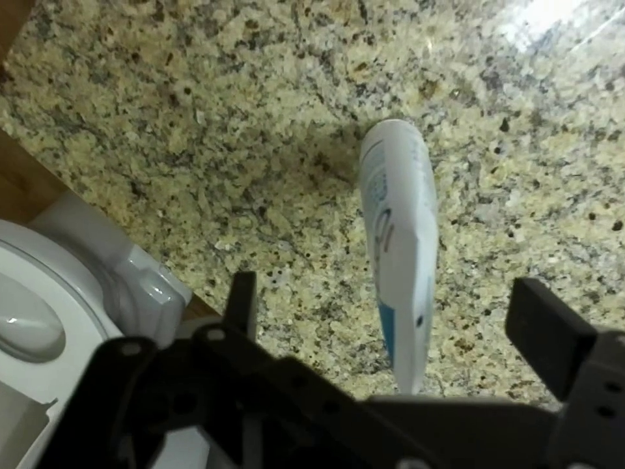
[request] What depth does the camera see the spot at x=2, y=422 at?
A: 1.562 m
B: 0.672 m
C: 1.024 m
[reply] A
[request] Please report the distance between the lens and the spot at x=280, y=248.
A: 0.339 m
B: 0.583 m
[reply] A
[request] From the camera, how far is the spot at x=472, y=360?
A: 0.792 m
B: 0.364 m
[reply] B
[request] Looking at this photo, what's the depth of the spot at x=599, y=327?
A: 0.154 m
B: 0.731 m
C: 0.336 m
D: 0.071 m
[reply] C
